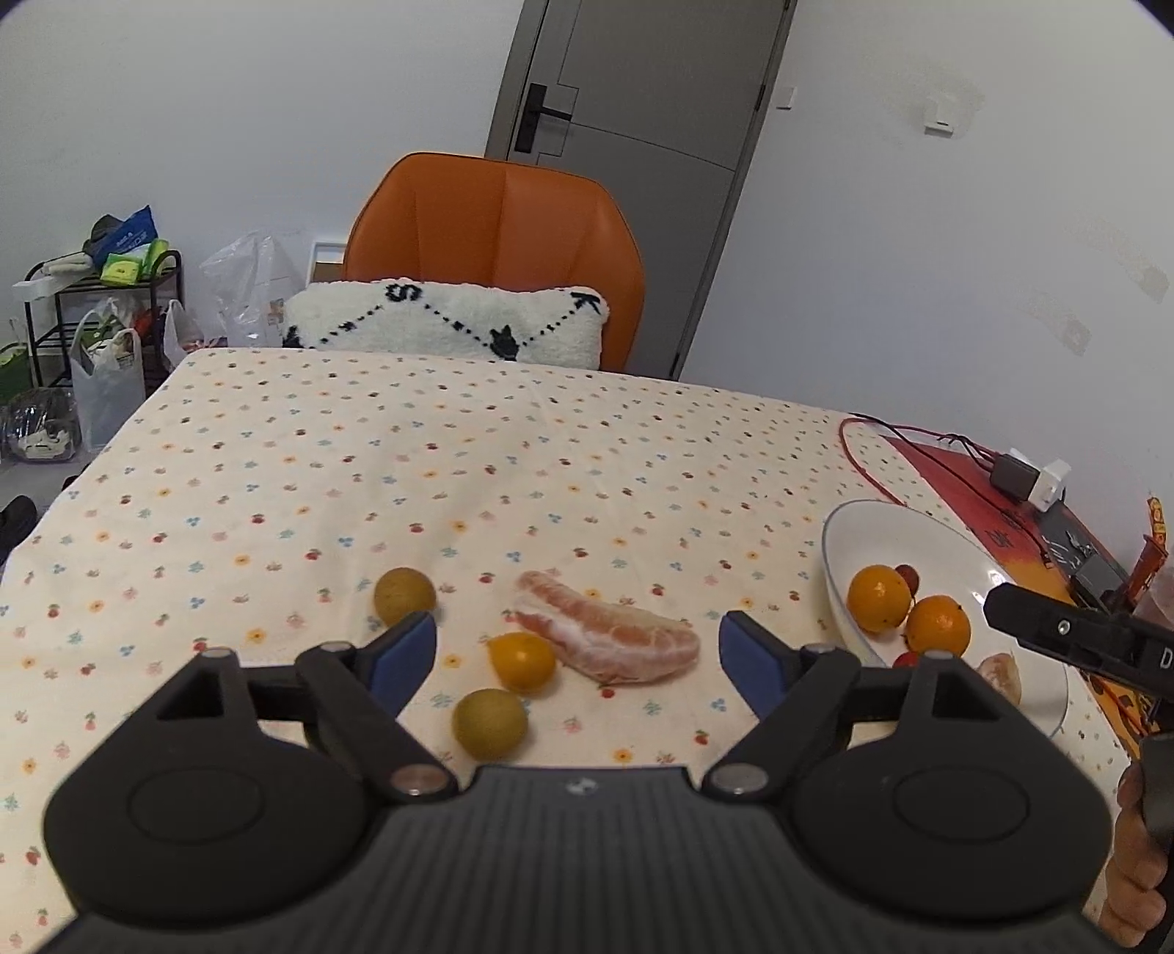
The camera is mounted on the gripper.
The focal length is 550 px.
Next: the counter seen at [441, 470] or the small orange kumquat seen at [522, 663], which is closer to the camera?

small orange kumquat

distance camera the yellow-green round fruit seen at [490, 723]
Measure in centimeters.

17.7

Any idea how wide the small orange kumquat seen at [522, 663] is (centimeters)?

2.5

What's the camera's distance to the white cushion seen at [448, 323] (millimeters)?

708

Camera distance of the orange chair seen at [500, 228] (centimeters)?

81.8

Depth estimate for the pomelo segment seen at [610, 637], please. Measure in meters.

0.223

